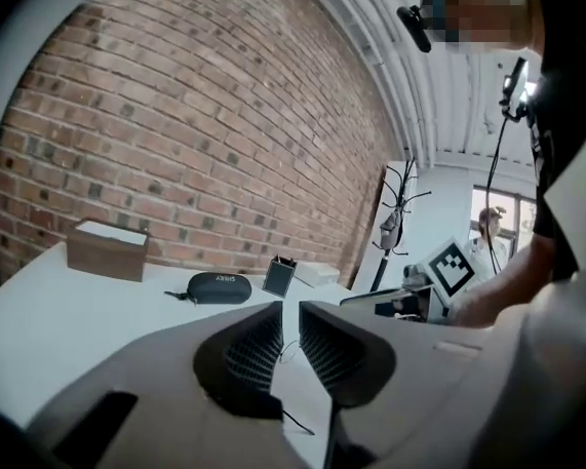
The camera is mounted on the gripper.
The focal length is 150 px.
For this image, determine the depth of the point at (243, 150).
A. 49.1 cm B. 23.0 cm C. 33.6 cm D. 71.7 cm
A.
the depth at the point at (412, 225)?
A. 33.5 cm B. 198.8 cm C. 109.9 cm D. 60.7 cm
B.
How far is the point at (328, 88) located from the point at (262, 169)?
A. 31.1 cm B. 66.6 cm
B.
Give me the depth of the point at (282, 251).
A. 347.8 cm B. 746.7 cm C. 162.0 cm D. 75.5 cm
D.
